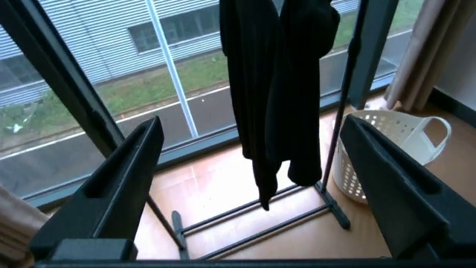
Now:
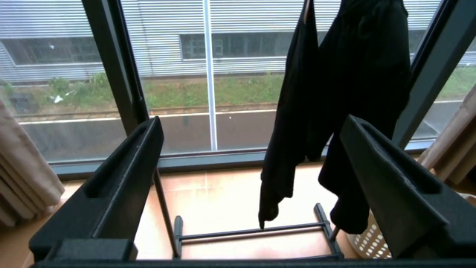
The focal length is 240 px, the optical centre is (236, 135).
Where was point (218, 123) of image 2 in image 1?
[192, 109]
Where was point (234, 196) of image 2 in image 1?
[225, 176]
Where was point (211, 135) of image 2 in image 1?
[188, 123]
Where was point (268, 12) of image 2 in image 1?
out of view
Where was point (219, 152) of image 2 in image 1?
[201, 138]
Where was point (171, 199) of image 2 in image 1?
[163, 198]
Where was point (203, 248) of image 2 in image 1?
[208, 233]
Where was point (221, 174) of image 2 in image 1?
[207, 159]
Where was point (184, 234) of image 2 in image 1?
[184, 226]
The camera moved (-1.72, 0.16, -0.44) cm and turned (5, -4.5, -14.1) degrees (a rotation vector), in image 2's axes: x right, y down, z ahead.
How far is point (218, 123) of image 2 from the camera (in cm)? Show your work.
In image 1: (192, 109)
Lens distortion: small
Corrected for the turn = (192, 109) rotated by (-5, 4.5, 14.1) degrees = (216, 123)
Parallax in x = 216 − 218 = -2 px, too small to triangulate
Depth by eye ≈ 149.5 cm
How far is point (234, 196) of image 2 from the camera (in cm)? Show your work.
In image 1: (225, 176)
Lens distortion: small
Corrected for the turn = (225, 176) rotated by (-5, 4.5, 14.1) degrees = (231, 196)
Parallax in x = 231 − 234 = -3 px, too small to triangulate
Depth by eye ≈ 147.4 cm
